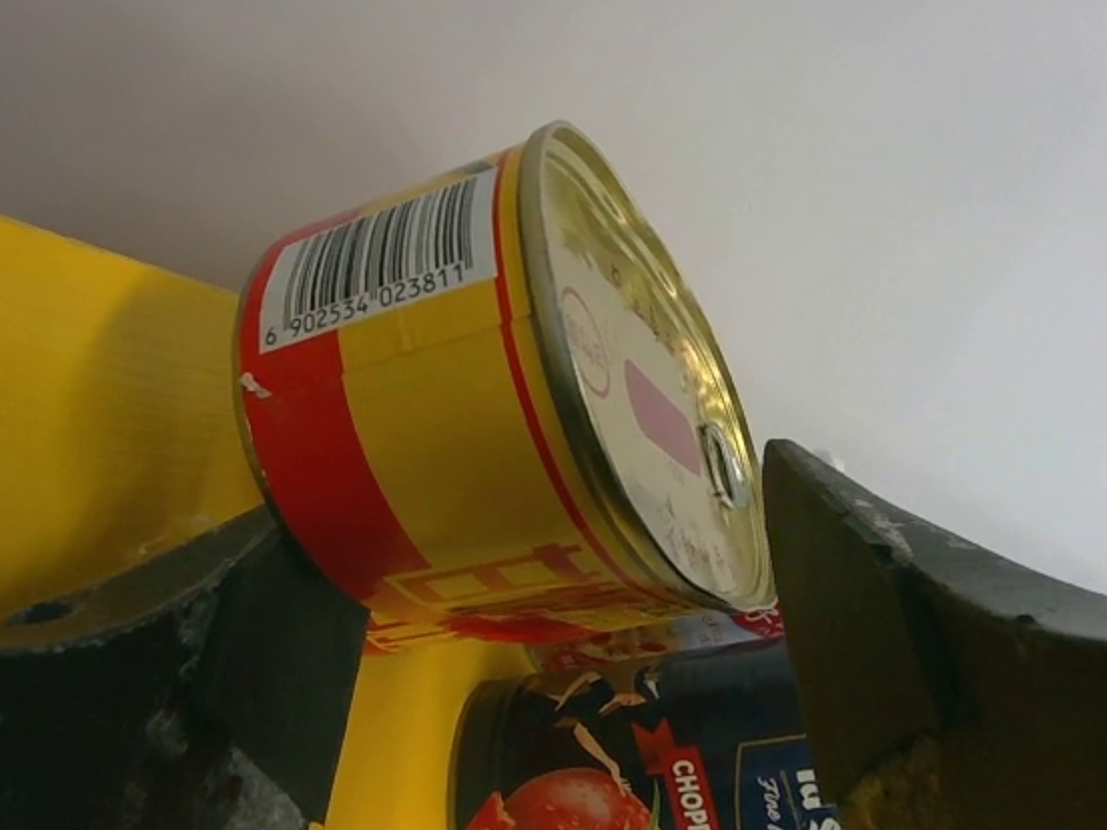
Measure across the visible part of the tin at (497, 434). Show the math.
Actual size ≈ 7.5 cm
Edge pixels: (398, 195), (581, 635)
Size in the image = √((581 − 398)² + (635 − 195)²) = 477 px
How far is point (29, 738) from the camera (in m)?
0.055
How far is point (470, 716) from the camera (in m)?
0.214
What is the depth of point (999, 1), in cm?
28.5
